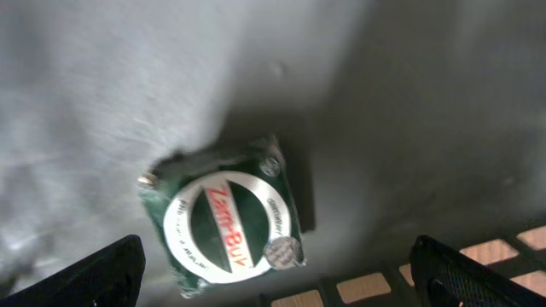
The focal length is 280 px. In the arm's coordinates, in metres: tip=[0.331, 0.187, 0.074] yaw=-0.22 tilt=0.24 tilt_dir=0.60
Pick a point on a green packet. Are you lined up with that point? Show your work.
Green packet: pixel (227, 223)
Where the gripper would land: (261, 213)
Gap right in the image ≈ -0.015 m
Gap up in the image ≈ -0.003 m
Image right, in the arm's axes = (cos(yaw), sin(yaw)) = (cos(-0.22), sin(-0.22)) = (0.976, -0.218)
Image up, in the arm's axes = (-sin(yaw), cos(yaw)) = (0.218, 0.976)
Move = gap right × image right + gap up × image up = -0.015 × (0.976, -0.218) + (-0.003) × (0.218, 0.976) = (-0.015, 0.000) m
New position = tip + move = (0.331, 0.187) + (-0.015, 0.000) = (0.316, 0.187) m
Distance to move = √((-0.015)² + 0.000²) = 0.015 m
Lined up (within 0.02 m)? 0.015 < 0.02, so yes
